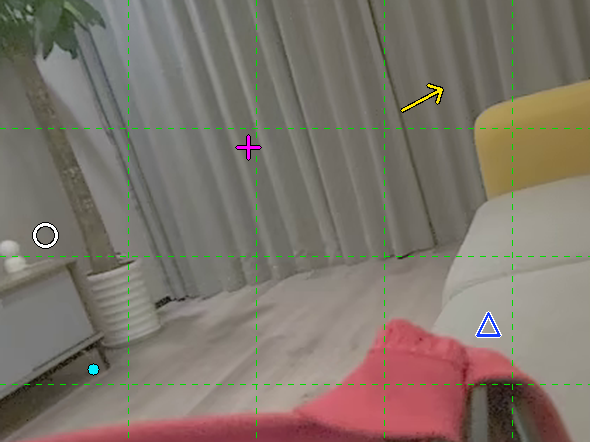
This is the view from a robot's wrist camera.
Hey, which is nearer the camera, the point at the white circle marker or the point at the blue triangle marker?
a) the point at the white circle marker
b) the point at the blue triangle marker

b

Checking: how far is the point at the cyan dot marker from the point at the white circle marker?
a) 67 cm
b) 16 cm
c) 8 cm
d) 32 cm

a

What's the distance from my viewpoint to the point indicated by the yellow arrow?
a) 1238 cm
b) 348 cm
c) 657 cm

b

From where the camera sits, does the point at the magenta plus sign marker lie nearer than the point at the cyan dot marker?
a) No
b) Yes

a

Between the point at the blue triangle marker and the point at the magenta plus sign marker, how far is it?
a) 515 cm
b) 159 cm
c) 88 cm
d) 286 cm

d

